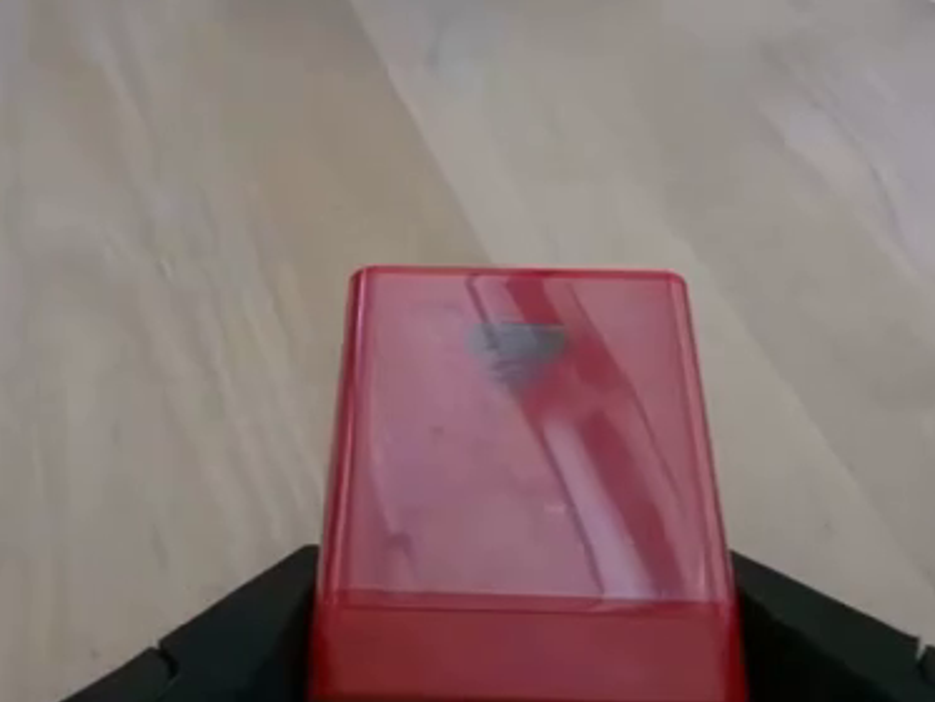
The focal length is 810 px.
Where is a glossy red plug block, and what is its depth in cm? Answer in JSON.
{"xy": [525, 495], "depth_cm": 9.0}
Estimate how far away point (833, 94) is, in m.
0.226
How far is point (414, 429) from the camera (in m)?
0.095
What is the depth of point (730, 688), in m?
0.080
